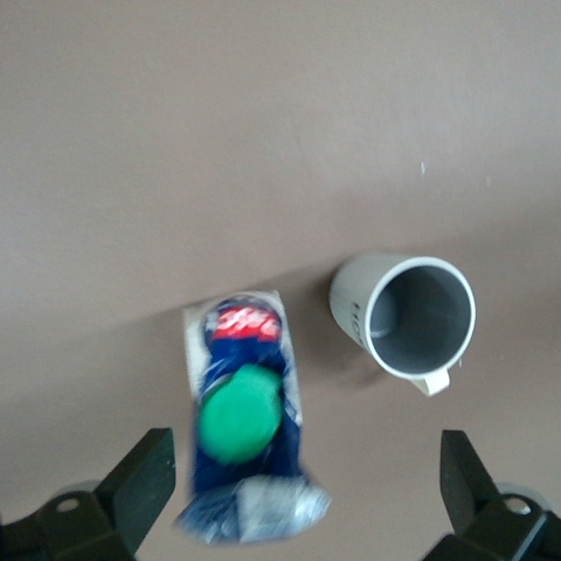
Input: I want to touch the cup at x=406, y=306. How should I move, in my own frame? Roughly is fine.
Output: 71 mm to the right, 23 mm up, 236 mm forward
